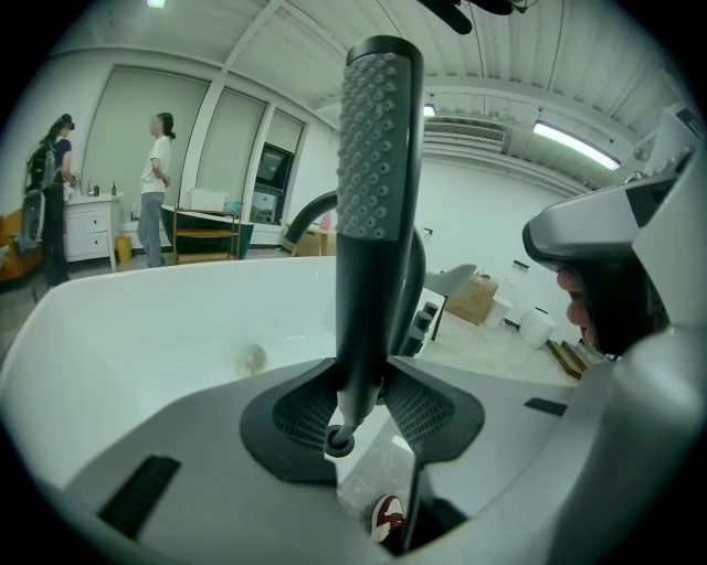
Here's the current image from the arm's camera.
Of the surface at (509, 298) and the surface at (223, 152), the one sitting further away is the surface at (509, 298).
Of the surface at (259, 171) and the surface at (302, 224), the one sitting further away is the surface at (259, 171).
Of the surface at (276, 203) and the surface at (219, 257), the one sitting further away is the surface at (276, 203).
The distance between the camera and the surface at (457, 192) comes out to 8 ft.
